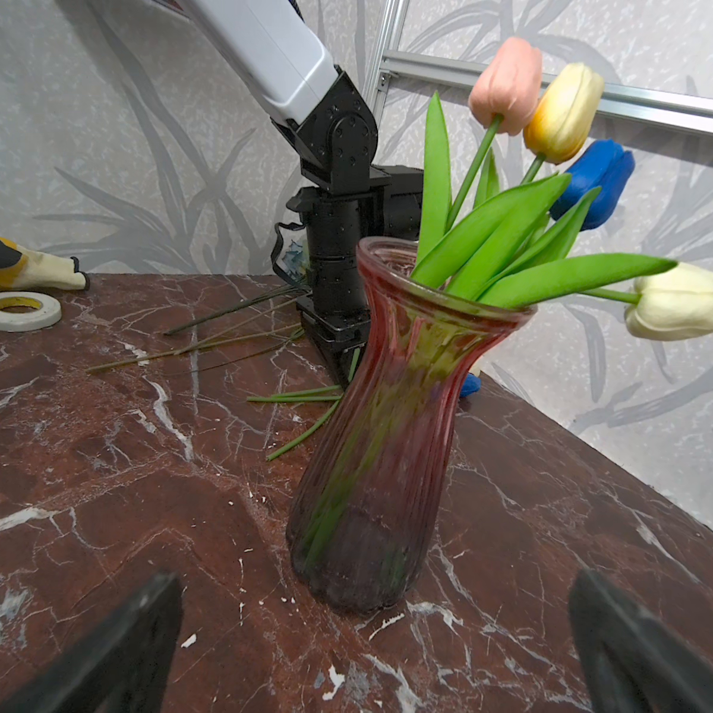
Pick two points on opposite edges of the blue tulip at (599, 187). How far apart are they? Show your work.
Actual size ~ 3.1 cm
Endpoints: (566, 171), (619, 197)
Size in the image = sqrt((619 - 566)**2 + (197 - 171)**2) = 59 px
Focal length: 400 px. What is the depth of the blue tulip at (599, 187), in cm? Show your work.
Depth = focal length * actual size / size in the image = 400 * 3.1 / 59 = 21.0 cm
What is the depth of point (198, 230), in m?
0.722
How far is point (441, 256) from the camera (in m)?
0.201
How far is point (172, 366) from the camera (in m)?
0.446
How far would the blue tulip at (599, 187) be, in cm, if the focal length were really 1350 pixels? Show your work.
Depth = focal length * actual size / size in the image = 1350 * 3.1 / 59 = 70.9 cm
